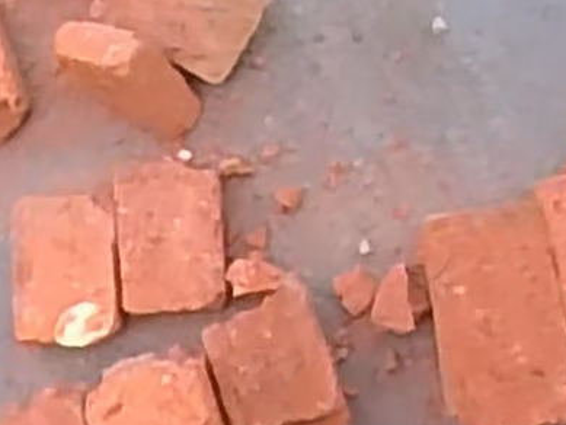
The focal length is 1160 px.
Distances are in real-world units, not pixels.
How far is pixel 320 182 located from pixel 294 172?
0.094ft

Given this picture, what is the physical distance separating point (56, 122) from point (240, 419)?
0.369 meters

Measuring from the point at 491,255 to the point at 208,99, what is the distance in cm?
34.3

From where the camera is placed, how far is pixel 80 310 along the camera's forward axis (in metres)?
1.126

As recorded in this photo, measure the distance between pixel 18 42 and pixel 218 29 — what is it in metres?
0.235

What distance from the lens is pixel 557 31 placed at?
1157 millimetres

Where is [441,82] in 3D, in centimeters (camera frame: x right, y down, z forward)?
(16.2, -13.3, 117.6)

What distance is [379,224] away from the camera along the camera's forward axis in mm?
1164

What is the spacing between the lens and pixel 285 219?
1162 mm

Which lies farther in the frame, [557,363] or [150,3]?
[150,3]

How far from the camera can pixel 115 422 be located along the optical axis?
40.18 inches

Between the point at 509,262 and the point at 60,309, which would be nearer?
the point at 509,262

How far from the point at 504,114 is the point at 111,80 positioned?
391 mm

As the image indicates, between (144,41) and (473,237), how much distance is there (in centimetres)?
36.6

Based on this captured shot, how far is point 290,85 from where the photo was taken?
1.185 metres

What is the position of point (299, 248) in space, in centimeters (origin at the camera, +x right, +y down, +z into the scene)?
(1.6, 3.6, 115.9)

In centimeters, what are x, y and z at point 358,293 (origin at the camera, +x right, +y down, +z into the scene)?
(7.5, 8.0, 115.2)

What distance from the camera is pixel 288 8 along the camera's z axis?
1206 mm

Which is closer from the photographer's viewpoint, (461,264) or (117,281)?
(461,264)

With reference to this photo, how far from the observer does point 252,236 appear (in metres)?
1.152

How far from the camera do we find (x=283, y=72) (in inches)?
46.60
